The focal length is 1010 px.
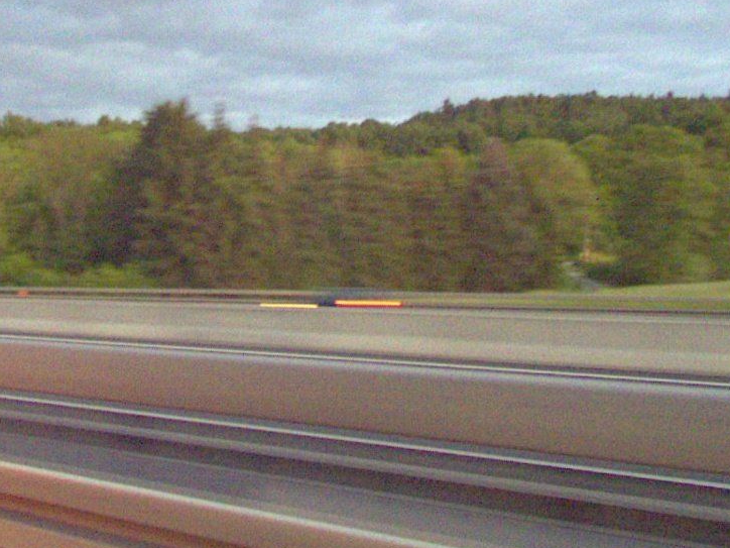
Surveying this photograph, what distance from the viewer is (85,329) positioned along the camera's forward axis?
24.2m

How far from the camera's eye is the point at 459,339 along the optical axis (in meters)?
19.8

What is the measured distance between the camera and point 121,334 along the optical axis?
23.6 meters

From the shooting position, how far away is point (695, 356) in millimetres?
17856

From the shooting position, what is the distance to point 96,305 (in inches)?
1084

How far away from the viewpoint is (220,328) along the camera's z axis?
22367 mm

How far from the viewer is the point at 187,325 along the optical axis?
74.9 ft

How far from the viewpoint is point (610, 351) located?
18.5 metres

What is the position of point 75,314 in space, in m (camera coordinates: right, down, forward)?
(-7.25, 1.03, 24.55)

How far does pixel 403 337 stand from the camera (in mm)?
20302
